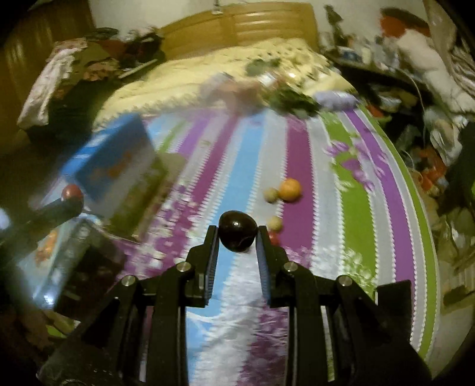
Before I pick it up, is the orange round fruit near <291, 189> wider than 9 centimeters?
no
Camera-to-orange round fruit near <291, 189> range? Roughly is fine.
31 centimeters
